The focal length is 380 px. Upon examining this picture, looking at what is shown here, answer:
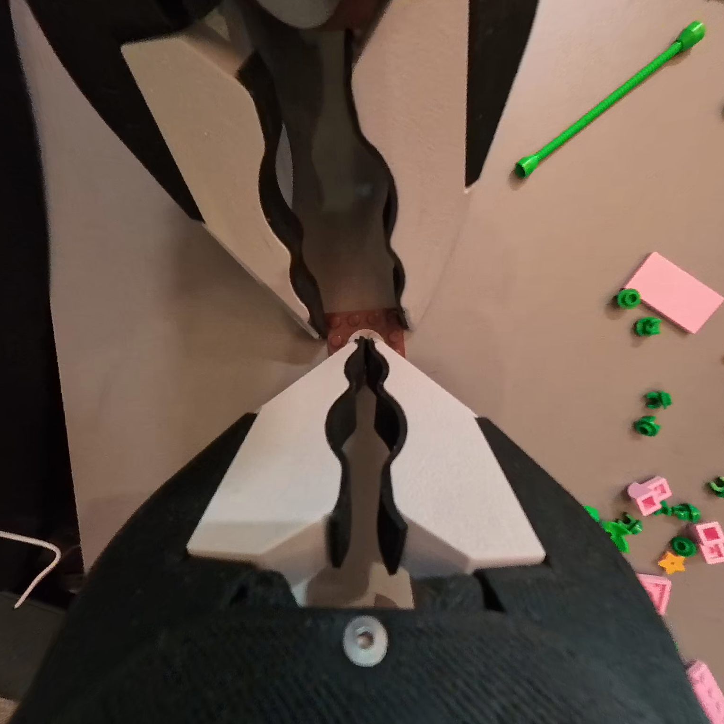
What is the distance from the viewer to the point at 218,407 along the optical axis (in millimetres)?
176

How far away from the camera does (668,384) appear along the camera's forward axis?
15.1 centimetres

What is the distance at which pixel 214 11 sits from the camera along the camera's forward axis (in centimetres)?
9.0

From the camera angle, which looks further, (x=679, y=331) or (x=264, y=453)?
(x=679, y=331)

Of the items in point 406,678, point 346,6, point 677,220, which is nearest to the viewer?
point 406,678

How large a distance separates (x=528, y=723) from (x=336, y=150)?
171mm

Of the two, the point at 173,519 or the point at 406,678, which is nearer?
the point at 406,678

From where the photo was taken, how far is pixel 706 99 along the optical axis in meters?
0.137

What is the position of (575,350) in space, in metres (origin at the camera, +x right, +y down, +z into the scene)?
(0.086, -0.004, 0.154)

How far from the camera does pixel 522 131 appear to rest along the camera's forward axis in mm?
146

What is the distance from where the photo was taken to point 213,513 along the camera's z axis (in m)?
0.070

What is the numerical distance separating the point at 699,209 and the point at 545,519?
0.474 feet

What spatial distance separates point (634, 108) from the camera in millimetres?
141

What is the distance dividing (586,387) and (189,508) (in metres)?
0.151

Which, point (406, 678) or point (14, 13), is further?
point (14, 13)

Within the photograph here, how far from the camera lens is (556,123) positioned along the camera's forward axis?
144 mm

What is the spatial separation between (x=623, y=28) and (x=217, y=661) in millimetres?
210

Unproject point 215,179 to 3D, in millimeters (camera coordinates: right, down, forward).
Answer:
(-39, -47, 102)

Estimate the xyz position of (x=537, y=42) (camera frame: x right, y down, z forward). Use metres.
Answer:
(0.063, -0.114, 0.142)

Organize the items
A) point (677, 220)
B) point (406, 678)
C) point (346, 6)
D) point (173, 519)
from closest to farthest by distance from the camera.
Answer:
point (406, 678), point (173, 519), point (346, 6), point (677, 220)

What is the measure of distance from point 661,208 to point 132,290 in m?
0.218

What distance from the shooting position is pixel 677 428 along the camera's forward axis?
152 mm

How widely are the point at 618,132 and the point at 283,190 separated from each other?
5.03 inches
